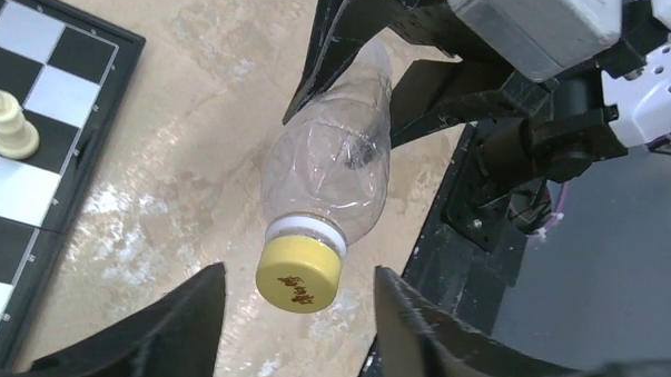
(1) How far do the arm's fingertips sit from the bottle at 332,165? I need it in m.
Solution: around 0.048 metres
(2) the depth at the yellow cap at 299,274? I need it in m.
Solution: around 0.148 metres
